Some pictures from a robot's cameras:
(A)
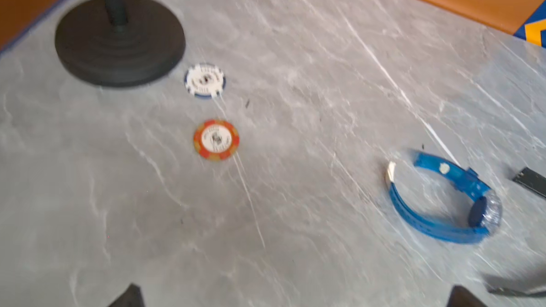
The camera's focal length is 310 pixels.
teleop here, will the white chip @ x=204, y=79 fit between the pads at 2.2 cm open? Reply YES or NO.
NO
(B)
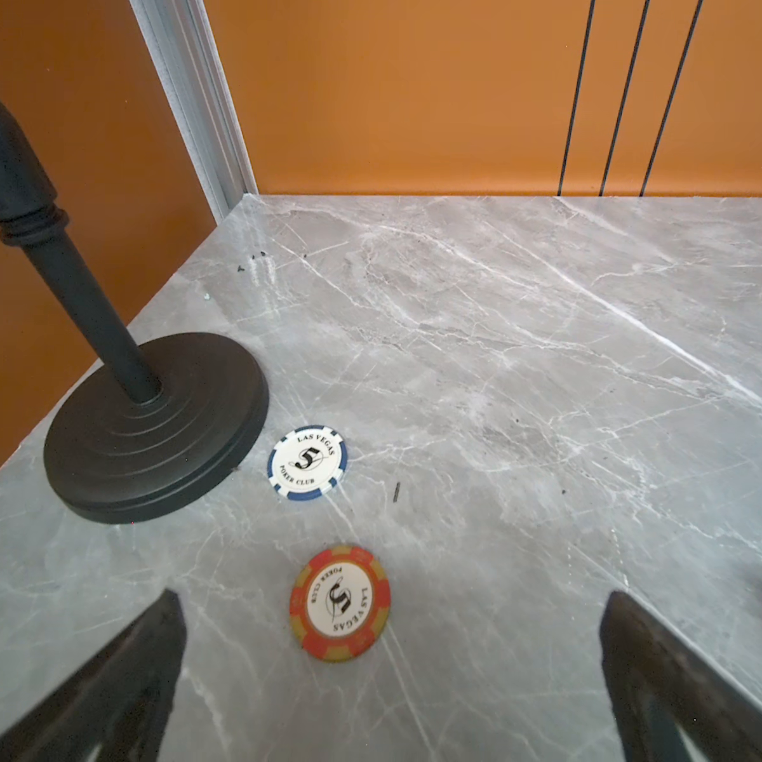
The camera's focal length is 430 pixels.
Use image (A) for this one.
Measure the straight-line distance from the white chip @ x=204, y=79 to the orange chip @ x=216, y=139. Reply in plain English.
The distance is about 6.8 cm.
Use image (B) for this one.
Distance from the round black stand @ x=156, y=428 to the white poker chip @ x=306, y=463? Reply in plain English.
Close to 7.8 cm.
